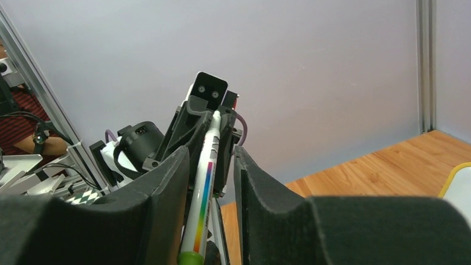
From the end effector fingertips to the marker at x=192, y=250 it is 0.06 metres.
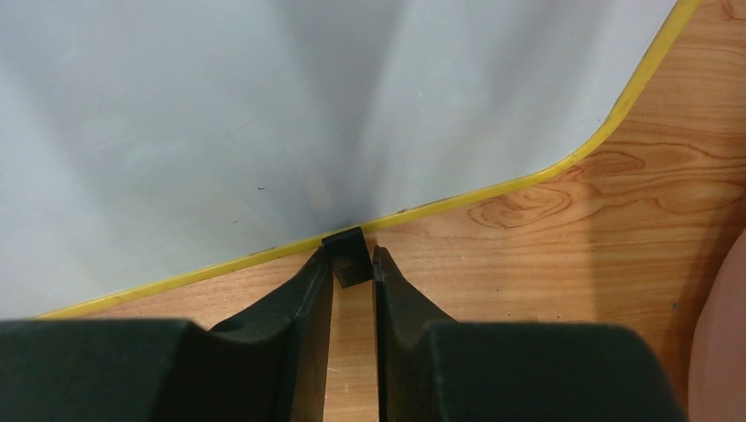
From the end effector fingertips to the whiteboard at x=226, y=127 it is 0.08 metres.
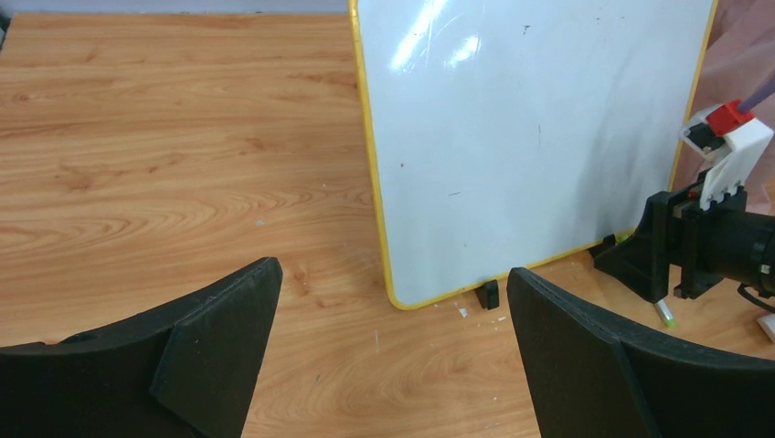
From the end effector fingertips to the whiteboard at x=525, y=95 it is 0.24 metres.
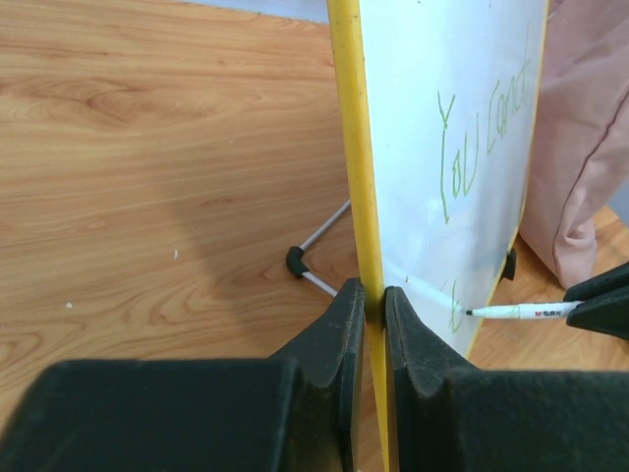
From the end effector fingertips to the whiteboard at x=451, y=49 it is 0.09 metres.
